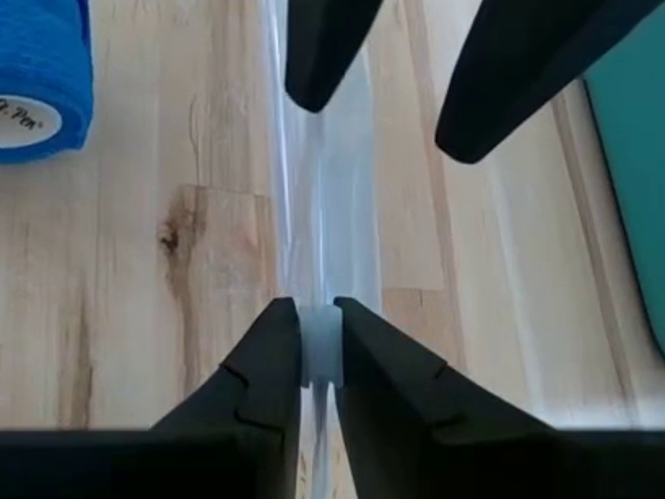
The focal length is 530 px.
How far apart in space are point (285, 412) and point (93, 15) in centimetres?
17.4

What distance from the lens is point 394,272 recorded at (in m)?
0.23

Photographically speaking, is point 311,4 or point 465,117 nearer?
point 311,4

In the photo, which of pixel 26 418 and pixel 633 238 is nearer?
pixel 26 418

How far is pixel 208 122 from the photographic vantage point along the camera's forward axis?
0.640ft

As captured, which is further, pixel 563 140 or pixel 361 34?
pixel 563 140

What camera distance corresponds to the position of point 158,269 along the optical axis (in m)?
0.17

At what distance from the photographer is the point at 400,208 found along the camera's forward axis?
0.24 meters

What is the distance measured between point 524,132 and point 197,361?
23.7 cm

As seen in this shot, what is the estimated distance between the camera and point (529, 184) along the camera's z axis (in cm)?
30.5

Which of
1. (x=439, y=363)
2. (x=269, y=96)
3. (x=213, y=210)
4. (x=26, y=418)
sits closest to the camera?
(x=439, y=363)

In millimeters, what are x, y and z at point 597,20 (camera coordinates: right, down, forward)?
(45, -40, 96)

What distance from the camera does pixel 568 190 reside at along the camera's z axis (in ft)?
1.07

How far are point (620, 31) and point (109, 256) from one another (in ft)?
0.46

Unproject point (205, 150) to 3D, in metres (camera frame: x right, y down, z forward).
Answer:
(-0.047, -0.037, 0.191)

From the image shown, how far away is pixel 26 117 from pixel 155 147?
0.05 m

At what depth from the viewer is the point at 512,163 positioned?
302mm

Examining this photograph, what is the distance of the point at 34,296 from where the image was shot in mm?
144

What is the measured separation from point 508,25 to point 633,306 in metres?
0.27

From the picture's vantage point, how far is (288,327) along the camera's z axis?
0.293ft

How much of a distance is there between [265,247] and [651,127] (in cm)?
25.5

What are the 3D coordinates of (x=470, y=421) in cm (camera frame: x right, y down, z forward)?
(1.5, 2.0, 6.3)

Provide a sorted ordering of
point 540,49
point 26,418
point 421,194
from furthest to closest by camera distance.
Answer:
1. point 421,194
2. point 26,418
3. point 540,49
